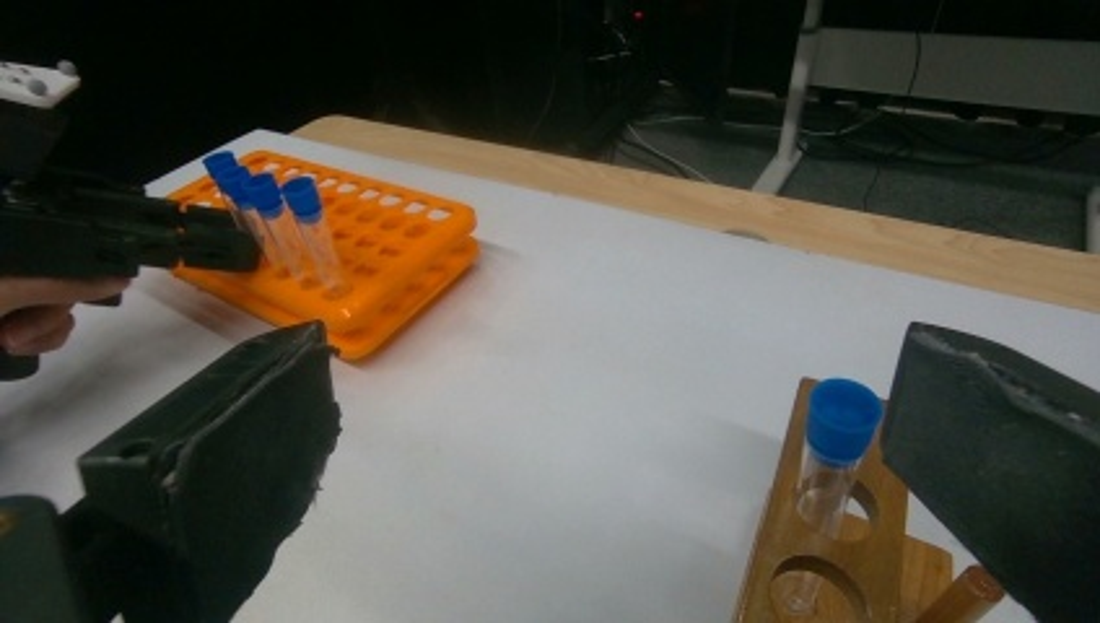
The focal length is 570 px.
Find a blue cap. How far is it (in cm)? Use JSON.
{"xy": [847, 406], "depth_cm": 13.6}
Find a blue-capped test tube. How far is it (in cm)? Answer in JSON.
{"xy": [299, 188], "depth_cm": 27.4}
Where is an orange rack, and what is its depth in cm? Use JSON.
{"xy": [403, 240], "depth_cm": 35.2}
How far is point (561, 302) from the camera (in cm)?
36.7
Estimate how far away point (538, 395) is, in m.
0.309
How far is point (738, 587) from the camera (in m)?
0.225
